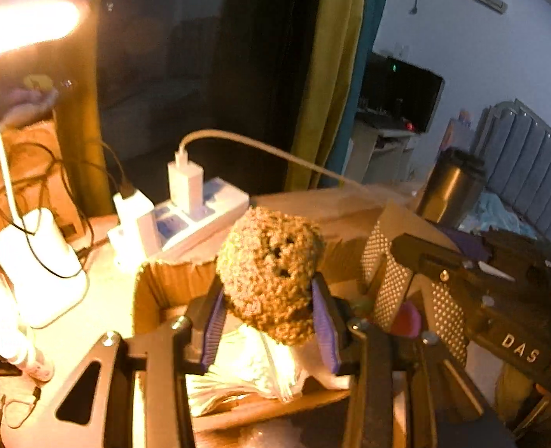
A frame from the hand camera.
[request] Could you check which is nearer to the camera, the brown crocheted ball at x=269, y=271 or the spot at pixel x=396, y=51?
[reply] That's the brown crocheted ball at x=269, y=271.
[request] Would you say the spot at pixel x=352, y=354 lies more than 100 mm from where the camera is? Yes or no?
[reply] no
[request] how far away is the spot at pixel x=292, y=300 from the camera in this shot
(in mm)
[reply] I'd estimate 101 mm.
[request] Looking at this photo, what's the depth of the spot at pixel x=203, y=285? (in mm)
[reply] Close to 200 mm.
